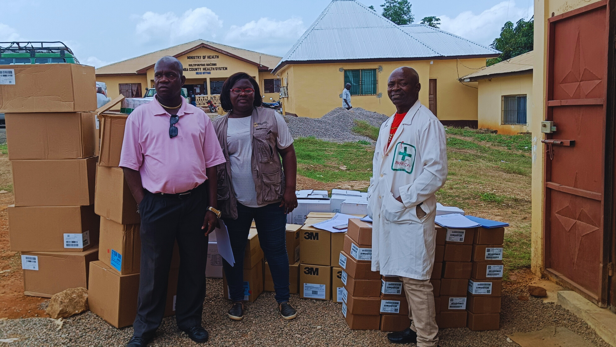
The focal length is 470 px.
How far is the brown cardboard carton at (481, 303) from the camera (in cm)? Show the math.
Edge pixels: (466, 303), (500, 306)
True span ~ 25.4 cm
Span in the image = sqrt((500 - 466)**2 + (306 - 303)**2) = 34 px
Depth = focal length * true span / span in the image = 470 * 25.4 / 34 = 351.1 cm
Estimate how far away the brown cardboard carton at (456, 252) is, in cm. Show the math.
Edge pixels: (444, 252), (471, 253)
True span ~ 20.0 cm
Span in the image = sqrt((471 - 444)**2 + (253 - 252)**2) = 27 px
Depth = focal length * true span / span in the image = 470 * 20.0 / 27 = 348.1 cm
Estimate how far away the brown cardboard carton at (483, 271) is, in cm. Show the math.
Edge pixels: (471, 270), (502, 270)
True span ~ 22.5 cm
Span in the image = 502 - 471 = 31 px
Depth = focal length * true span / span in the image = 470 * 22.5 / 31 = 341.1 cm
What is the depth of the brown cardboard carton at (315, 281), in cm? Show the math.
Edge pixels: (314, 265), (314, 299)
True span ~ 29.4 cm
Span in the image = 299 - 265 = 34 px
Depth = focal length * true span / span in the image = 470 * 29.4 / 34 = 406.4 cm
